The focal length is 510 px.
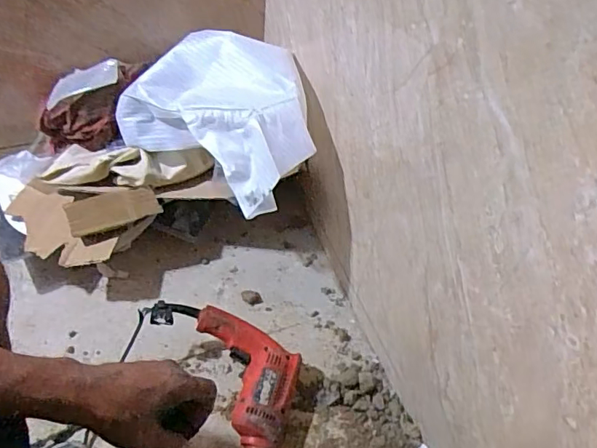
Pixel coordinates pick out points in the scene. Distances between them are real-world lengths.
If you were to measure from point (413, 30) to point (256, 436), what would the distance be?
1.946ft

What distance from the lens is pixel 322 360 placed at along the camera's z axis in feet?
2.889

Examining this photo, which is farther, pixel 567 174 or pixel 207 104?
pixel 207 104

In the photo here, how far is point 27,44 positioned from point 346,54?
0.636 metres

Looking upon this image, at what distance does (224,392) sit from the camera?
0.830m

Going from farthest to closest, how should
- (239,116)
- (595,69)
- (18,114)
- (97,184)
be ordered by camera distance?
1. (18,114)
2. (97,184)
3. (239,116)
4. (595,69)

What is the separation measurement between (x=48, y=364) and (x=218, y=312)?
1.303 ft

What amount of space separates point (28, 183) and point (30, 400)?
678 millimetres

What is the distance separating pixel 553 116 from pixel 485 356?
29.4 cm

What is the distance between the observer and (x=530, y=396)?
52.4 centimetres

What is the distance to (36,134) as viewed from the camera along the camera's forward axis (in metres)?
1.081

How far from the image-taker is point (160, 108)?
2.911ft

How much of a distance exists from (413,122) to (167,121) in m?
0.475

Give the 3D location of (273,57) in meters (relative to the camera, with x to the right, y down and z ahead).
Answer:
(-0.045, -0.300, 0.913)

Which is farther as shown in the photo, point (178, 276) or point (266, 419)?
point (178, 276)

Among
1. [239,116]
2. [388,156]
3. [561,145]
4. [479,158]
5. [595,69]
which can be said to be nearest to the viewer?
[595,69]

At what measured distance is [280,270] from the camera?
39.34 inches

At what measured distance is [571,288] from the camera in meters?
0.439

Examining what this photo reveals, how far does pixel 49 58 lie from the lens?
99.8 centimetres

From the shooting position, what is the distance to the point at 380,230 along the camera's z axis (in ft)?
2.595

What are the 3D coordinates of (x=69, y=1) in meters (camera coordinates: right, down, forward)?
(-0.427, -0.415, 0.946)

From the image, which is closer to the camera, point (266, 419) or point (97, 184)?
point (266, 419)

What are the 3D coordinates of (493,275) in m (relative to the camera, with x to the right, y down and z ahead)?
(0.207, 0.054, 0.537)
